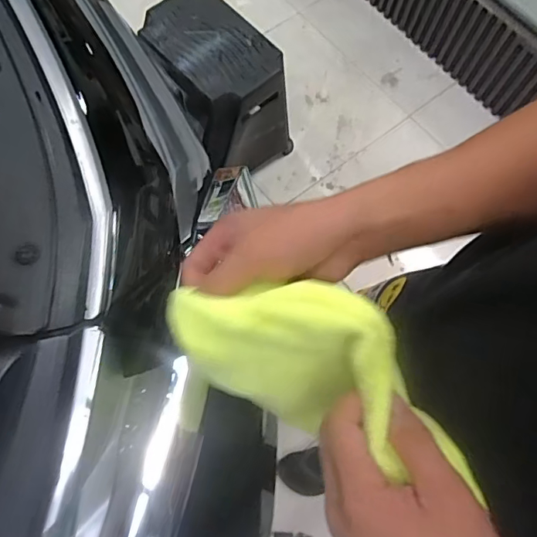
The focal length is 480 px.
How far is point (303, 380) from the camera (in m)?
0.289
